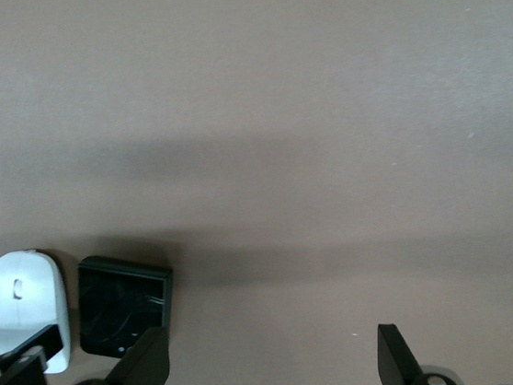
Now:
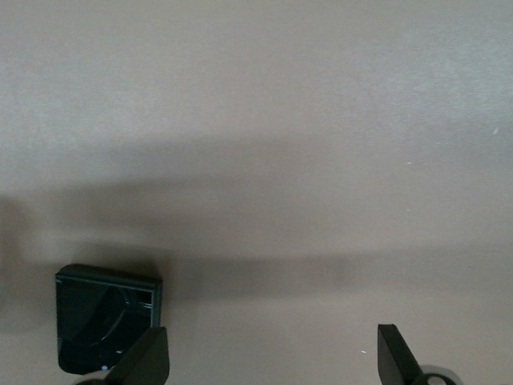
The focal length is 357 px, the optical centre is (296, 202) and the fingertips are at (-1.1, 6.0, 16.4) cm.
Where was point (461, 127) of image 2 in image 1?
[439, 132]
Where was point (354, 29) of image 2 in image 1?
[343, 45]
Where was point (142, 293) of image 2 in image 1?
[155, 281]
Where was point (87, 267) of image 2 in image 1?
[105, 258]
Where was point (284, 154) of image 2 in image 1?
[281, 155]
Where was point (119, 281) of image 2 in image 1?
[133, 270]
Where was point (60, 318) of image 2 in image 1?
[82, 304]
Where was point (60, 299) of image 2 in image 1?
[82, 287]
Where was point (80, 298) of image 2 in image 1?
[99, 286]
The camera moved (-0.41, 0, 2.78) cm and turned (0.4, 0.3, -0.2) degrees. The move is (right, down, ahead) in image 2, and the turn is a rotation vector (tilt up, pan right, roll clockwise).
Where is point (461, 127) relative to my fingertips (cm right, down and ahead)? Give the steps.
Same point in image 1: (439, 132)
Lens distortion: small
With the camera's turn undone = (439, 132) rotated by (-0.4, -0.3, 0.2) degrees = (437, 135)
Disparity in x = 437 - 461 = -24 px
Pixels from centre = 437 - 296 = 141 px
Depth = (focal length * move right - pixels from centre * move ahead) / disparity = (357 * (-0.41) - 141 * 2.78) / (-24) = (-146.37 - 391.98) / (-24) = -538.35 / (-24) = 22.4 cm
Right of the camera = (x - centre x) * depth / focal length = (461 - 296) * 22.4 / 357 = 10.4 cm
Down from the camera = (y - centre y) * depth / focal length = (127 - 202) * 22.4 / 357 = -4.7 cm
Offset = (right, down, depth) - fingertips = (10.4, -4.7, 22.4) - (-1.1, 6.0, 16.4) = (11.5, -10.7, 6.0) cm
Between the fingers? no
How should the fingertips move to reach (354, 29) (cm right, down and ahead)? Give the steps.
Same point in image 1: (343, 45)
Lens distortion: small
With the camera's turn undone = (343, 45) rotated by (-0.4, -0.3, 0.2) degrees = (342, 48)
Disparity in y = 48 - 29 = 19 px
Pixels from centre = 48 - 202 = -154 px
Depth = (focal length * move down - pixels from centre * move ahead) / disparity = (357 * 0 - (-154) * 2.78) / 19 = (0 - (-428.12)) / 19 = 428.12 / 19 = 22.5 cm
Right of the camera = (x - centre x) * depth / focal length = (354 - 296) * 22.5 / 357 = 3.7 cm
Down from the camera = (y - centre y) * depth / focal length = (29 - 202) * 22.5 / 357 = -10.9 cm
Offset = (right, down, depth) - fingertips = (3.7, -10.9, 22.5) - (-1.1, 6.0, 16.4) = (4.8, -16.9, 6.1) cm
Between the fingers? no
